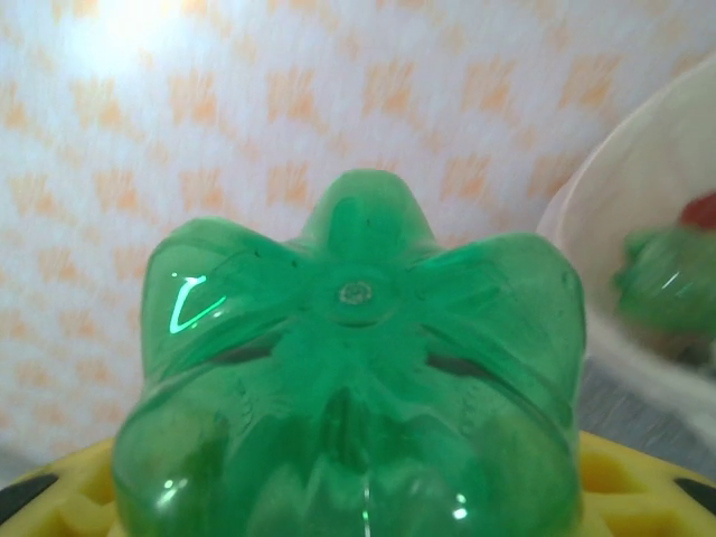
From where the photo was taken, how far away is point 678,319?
9.63 inches

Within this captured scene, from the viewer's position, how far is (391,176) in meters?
0.453

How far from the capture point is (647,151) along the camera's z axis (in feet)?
1.036

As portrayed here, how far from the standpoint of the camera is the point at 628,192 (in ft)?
1.054

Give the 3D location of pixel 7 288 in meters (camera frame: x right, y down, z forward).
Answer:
(-0.450, 0.029, 0.548)

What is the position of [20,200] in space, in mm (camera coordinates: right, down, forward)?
(-379, -71, 481)

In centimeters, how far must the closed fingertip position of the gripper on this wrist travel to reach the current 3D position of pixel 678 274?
23.5

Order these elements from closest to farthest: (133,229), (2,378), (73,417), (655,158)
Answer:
(655,158) < (133,229) < (2,378) < (73,417)

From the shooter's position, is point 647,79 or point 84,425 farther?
point 84,425

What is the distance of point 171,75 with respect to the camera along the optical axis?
1.332ft

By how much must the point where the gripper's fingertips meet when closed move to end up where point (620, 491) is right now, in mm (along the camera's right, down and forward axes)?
(37, -2, -30)

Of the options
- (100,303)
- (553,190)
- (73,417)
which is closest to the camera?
(553,190)

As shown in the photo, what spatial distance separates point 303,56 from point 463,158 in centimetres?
18.5

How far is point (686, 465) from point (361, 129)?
44.7cm

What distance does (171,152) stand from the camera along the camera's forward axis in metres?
0.448

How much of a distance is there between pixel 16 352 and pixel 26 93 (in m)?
0.388

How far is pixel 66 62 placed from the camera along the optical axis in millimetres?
401

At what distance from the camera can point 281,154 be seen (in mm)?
449

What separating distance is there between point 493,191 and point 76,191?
454 millimetres

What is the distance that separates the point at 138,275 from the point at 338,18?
1.238ft

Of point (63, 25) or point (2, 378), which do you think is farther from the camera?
point (2, 378)

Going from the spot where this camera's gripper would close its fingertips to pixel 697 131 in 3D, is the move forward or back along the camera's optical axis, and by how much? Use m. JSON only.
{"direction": "forward", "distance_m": 0.219}

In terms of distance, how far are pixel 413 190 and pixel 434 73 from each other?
4.70 inches

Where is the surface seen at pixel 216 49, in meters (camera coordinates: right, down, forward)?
(-0.132, -0.195, 0.394)

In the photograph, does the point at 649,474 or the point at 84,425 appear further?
the point at 84,425

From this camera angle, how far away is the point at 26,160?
455mm

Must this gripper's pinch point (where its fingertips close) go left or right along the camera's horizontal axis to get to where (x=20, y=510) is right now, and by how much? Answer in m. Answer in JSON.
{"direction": "left", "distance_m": 0.044}
